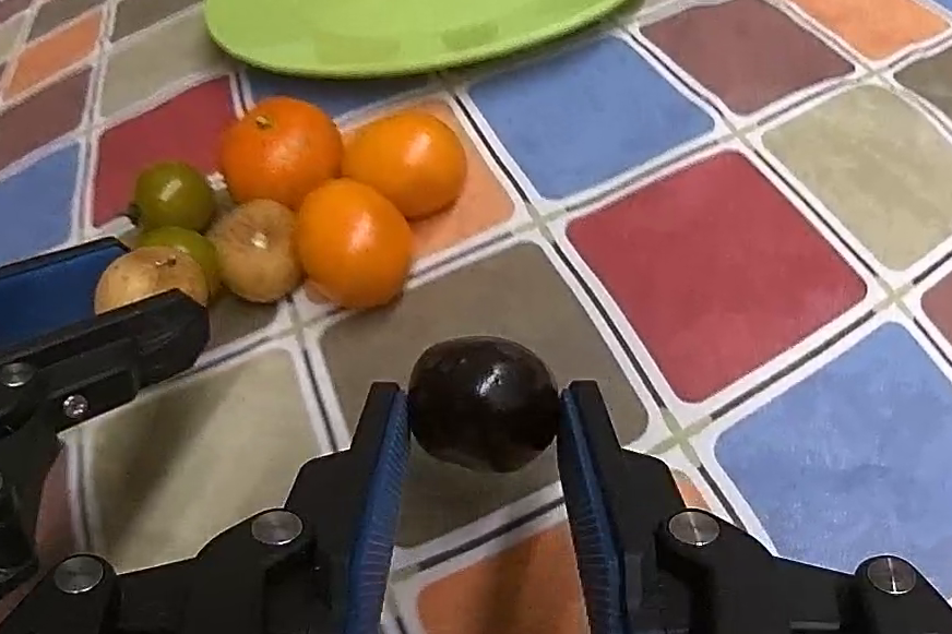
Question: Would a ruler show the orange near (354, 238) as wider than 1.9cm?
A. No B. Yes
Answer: B.

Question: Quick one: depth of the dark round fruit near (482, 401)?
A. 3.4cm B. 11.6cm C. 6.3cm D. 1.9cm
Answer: B.

